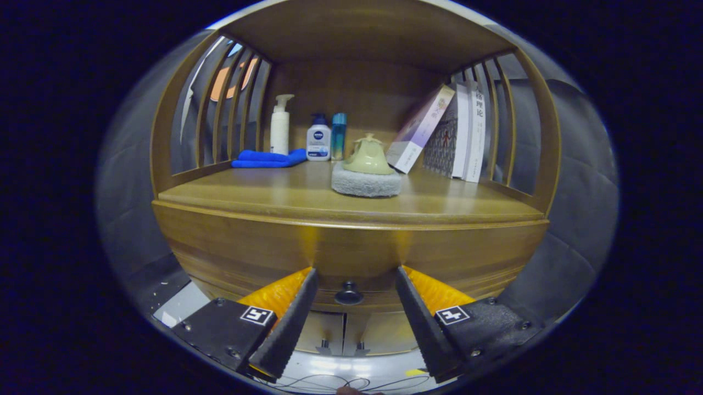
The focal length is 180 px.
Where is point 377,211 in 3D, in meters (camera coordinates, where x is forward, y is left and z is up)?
(0.128, -0.015, -0.010)

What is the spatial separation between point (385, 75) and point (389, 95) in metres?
0.075

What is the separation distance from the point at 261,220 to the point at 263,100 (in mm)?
444

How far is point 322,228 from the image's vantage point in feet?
0.395

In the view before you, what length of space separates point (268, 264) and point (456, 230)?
16.3 cm

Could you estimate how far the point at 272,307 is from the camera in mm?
74

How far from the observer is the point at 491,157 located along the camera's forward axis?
0.849ft

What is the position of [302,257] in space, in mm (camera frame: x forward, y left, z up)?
(129, 43, -52)

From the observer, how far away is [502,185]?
0.232 metres

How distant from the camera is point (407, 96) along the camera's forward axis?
0.384m

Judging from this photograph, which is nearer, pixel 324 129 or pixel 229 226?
pixel 229 226

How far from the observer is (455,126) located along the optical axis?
28.2 cm

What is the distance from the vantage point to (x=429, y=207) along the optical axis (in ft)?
0.469

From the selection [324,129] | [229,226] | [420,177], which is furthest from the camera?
[324,129]

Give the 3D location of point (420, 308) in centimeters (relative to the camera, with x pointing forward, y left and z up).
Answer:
(7.7, -3.7, -7.1)

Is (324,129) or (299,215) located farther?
(324,129)

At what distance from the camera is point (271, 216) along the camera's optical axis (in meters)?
0.124

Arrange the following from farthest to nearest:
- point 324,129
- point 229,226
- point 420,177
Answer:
point 324,129 → point 420,177 → point 229,226

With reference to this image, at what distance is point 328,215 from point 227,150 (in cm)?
32.6

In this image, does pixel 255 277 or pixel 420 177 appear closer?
pixel 255 277

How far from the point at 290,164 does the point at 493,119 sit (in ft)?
1.361

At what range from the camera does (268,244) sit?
125 millimetres

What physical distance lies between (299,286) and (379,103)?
0.472m
